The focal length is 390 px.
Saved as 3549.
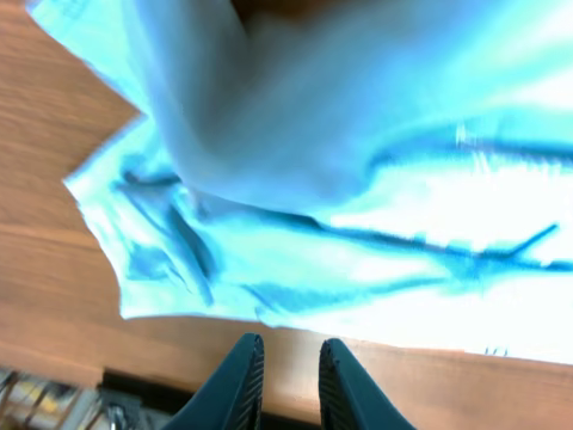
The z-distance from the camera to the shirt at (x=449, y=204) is nineteen centimetres.
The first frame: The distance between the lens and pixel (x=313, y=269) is twenty-five centimetres.
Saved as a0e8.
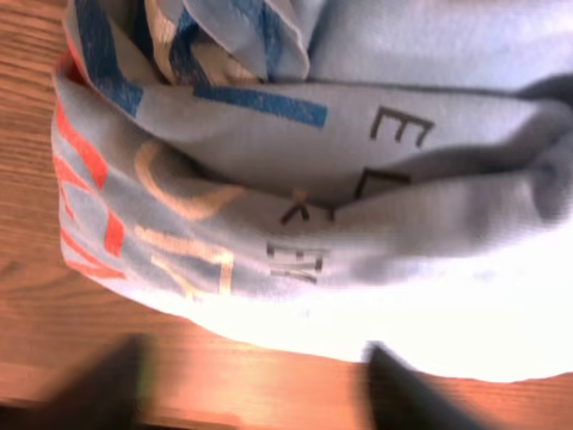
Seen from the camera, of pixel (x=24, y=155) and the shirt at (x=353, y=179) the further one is pixel (x=24, y=155).
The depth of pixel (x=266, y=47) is nine centimetres.
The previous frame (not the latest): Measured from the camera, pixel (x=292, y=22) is sixteen centimetres away.
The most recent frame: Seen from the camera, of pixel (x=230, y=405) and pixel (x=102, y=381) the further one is pixel (x=230, y=405).
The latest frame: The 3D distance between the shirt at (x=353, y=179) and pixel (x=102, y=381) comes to eight centimetres.
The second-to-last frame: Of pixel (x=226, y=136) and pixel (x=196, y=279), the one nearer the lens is pixel (x=226, y=136).
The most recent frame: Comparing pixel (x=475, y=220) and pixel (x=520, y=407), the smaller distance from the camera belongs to pixel (x=475, y=220).
